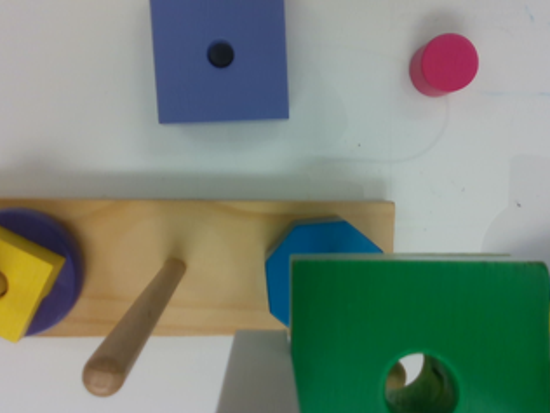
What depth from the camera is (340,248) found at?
308 mm

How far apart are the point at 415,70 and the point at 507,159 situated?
0.088 metres

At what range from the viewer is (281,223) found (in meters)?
0.339

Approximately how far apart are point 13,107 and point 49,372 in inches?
6.91

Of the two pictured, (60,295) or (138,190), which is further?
(138,190)

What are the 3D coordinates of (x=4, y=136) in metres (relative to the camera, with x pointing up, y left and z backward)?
(0.045, 0.174, -0.347)

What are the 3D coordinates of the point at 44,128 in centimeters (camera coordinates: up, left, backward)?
(5.0, 14.8, -34.7)

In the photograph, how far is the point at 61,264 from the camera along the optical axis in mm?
314

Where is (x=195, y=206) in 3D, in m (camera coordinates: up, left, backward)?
(0.000, 0.050, -0.337)

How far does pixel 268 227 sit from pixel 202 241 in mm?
43

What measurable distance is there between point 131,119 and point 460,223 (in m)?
0.229

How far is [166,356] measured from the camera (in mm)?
363

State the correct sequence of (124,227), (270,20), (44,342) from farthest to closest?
(44,342)
(124,227)
(270,20)

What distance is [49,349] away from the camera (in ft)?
1.181

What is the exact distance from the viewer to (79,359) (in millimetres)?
361

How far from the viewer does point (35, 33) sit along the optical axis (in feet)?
1.118

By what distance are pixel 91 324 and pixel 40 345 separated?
1.81 inches

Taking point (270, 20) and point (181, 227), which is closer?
point (270, 20)

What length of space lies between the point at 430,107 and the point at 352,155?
60 millimetres

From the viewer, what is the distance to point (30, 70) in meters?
0.343

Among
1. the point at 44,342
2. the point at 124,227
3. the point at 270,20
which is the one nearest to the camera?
the point at 270,20

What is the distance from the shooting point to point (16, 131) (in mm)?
347
